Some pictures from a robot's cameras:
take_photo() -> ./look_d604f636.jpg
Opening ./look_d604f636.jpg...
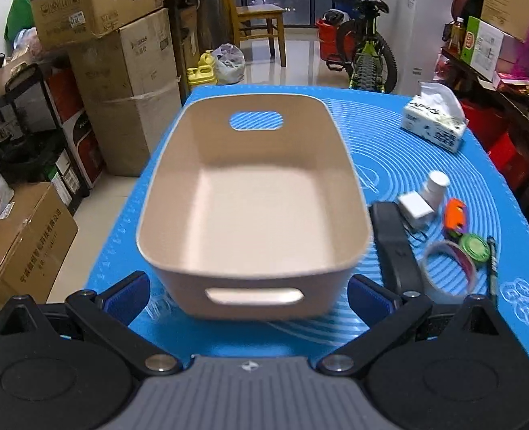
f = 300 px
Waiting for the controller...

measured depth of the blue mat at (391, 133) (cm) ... 56
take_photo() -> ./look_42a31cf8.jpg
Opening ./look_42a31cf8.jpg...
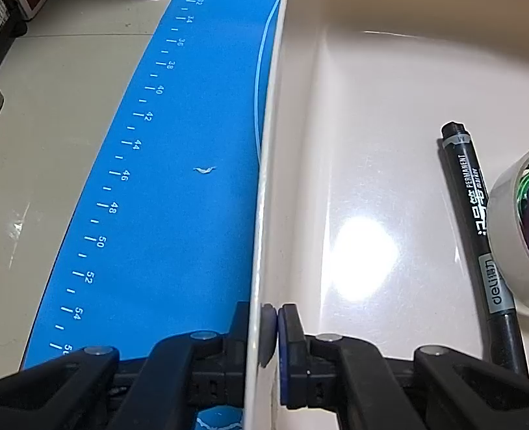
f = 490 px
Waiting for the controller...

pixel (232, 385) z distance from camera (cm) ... 10
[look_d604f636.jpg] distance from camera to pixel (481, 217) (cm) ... 40
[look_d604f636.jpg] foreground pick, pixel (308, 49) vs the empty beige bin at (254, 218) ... empty beige bin at (254, 218)
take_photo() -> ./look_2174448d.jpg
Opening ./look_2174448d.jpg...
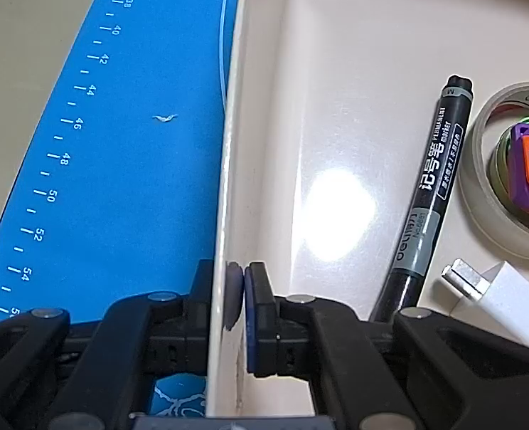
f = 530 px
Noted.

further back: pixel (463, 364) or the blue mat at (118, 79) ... blue mat at (118, 79)
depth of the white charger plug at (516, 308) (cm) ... 19
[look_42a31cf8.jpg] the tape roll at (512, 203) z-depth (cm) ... 20
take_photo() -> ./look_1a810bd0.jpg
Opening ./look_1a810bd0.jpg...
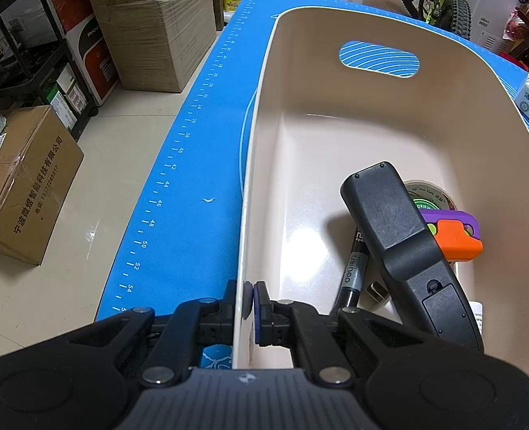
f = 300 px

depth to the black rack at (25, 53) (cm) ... 59
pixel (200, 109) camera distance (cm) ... 30
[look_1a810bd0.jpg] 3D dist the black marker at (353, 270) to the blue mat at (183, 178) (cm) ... 17
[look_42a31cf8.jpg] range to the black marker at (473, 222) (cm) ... 23
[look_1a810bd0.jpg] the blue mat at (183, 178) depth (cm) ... 27
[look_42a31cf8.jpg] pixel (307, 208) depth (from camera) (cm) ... 24
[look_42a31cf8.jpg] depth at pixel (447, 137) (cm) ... 25
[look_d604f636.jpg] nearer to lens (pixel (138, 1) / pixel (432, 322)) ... pixel (432, 322)
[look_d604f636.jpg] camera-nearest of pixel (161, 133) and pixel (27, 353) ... pixel (27, 353)
